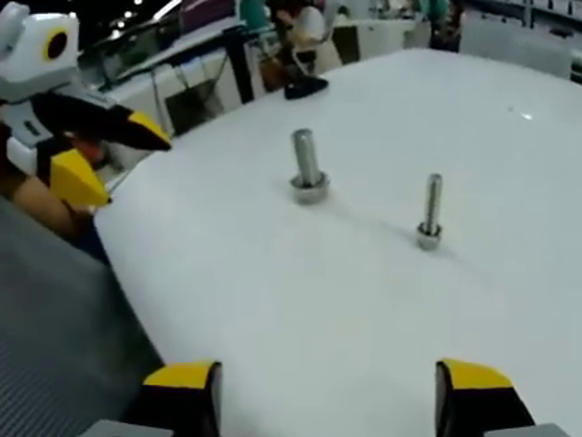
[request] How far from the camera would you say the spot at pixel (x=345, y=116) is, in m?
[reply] 0.453 m.
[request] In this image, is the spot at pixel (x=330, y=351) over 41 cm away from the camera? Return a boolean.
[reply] False
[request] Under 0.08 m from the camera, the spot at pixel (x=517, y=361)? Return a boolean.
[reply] False
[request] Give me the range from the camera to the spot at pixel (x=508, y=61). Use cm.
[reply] 73.7 cm.
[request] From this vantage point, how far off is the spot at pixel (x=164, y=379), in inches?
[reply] 3.2 in.
